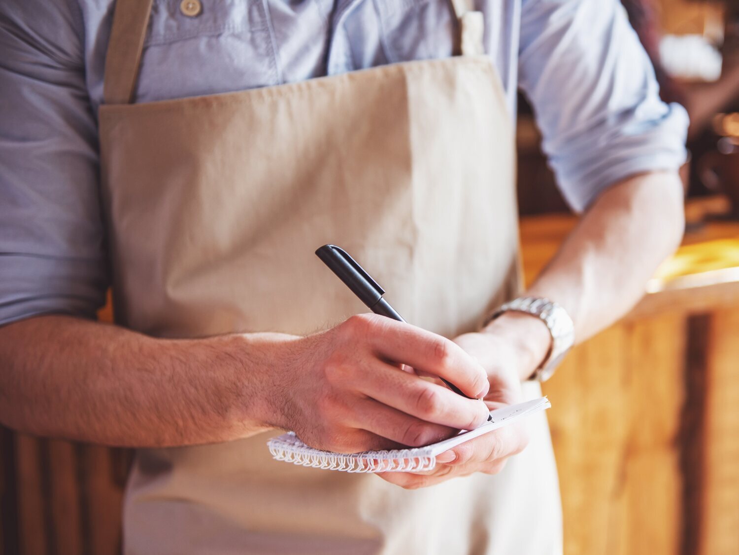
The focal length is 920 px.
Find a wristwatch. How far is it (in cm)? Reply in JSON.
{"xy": [553, 325], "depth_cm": 68.5}
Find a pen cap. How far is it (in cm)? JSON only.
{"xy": [351, 274], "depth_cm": 55.0}
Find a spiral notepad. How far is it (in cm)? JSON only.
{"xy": [395, 457], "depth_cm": 51.0}
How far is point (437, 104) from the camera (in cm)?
66.6
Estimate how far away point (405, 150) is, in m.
0.658
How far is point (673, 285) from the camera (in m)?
1.008
